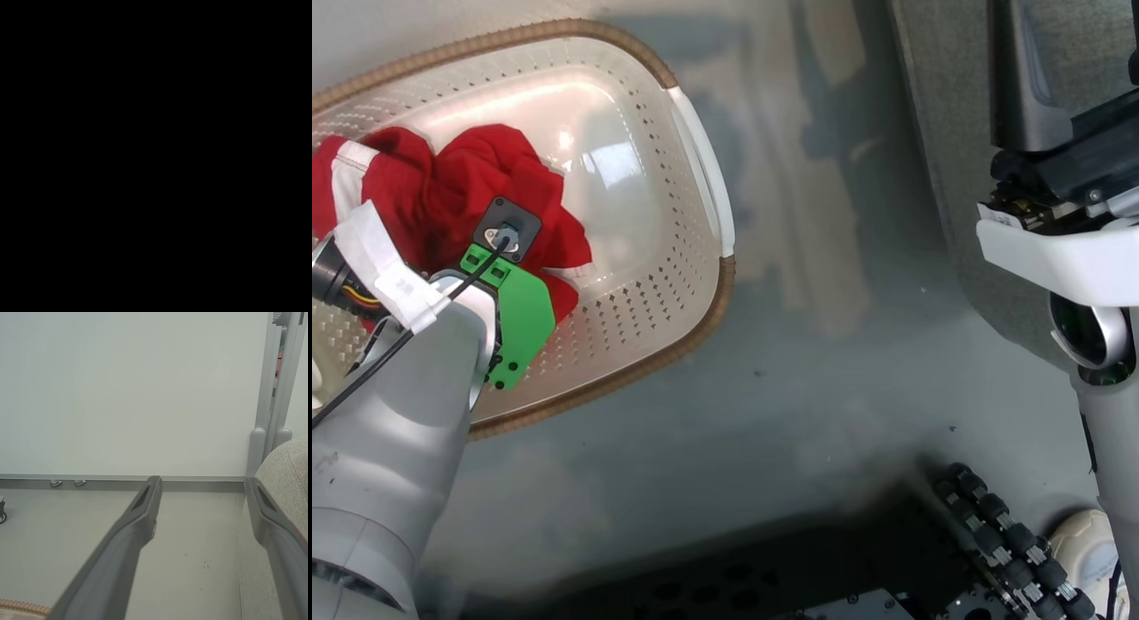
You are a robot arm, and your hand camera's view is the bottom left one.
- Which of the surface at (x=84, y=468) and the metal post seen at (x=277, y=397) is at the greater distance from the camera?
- I think the surface at (x=84, y=468).
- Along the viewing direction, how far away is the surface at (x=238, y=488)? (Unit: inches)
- 25.8 inches, roughly.
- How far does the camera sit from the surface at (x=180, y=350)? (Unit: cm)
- Around 45.4 centimeters.
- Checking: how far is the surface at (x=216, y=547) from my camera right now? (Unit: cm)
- Looks like 49.3 centimeters.
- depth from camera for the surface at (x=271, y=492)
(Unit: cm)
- Maybe 21.8 centimeters.
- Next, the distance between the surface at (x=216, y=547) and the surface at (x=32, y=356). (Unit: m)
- Around 0.633 meters.
